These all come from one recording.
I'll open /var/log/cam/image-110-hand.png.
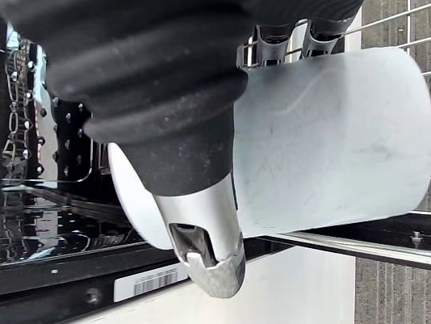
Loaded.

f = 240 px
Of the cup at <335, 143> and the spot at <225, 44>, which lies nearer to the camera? spot at <225, 44>
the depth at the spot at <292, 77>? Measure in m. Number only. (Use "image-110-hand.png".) 0.09
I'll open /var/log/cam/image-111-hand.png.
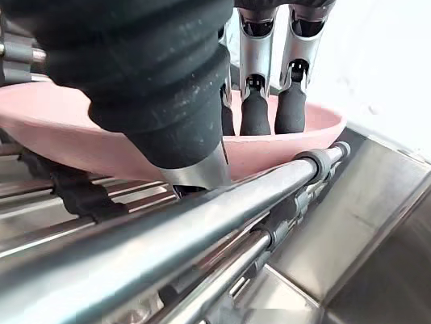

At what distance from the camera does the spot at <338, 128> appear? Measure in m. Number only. 0.11
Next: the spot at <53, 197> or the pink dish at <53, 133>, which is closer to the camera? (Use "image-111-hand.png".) pink dish at <53, 133>
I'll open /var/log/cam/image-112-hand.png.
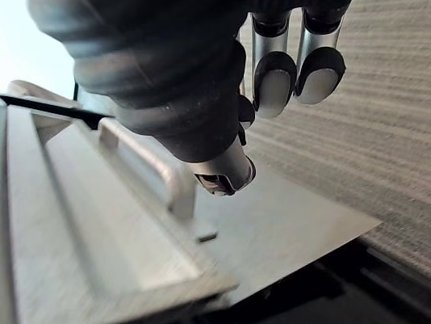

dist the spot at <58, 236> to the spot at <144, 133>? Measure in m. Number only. 0.07
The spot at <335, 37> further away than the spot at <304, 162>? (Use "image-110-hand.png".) Yes.
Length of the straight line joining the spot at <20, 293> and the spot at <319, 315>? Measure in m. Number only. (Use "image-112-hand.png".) 0.16
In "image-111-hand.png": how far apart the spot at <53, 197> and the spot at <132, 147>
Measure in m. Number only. 0.09
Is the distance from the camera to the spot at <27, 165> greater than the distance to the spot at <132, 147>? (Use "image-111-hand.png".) Yes.
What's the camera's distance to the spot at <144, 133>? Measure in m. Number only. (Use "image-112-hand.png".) 0.06
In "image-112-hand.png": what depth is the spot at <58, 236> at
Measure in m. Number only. 0.10
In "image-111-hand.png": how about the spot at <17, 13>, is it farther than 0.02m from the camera Yes.
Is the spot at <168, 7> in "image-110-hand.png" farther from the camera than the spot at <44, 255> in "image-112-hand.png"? No.
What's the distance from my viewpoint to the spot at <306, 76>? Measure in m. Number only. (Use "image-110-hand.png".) 0.09
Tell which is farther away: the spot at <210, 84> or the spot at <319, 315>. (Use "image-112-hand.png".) spot at <319, 315>
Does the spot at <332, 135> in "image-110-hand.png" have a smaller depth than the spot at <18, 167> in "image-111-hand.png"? Yes.
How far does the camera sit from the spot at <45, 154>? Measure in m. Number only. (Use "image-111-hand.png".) 0.10
